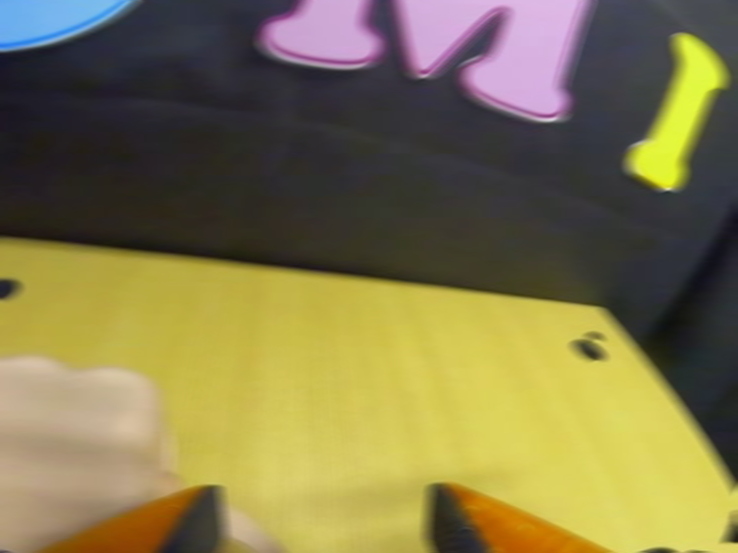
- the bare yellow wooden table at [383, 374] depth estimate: 48cm
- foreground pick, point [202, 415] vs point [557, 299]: point [202, 415]
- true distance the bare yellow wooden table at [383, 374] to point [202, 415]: 21cm
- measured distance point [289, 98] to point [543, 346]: 52cm
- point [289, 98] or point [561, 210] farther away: point [561, 210]
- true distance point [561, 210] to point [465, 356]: 28cm
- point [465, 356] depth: 54cm
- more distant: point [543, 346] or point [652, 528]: point [543, 346]
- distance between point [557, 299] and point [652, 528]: 48cm
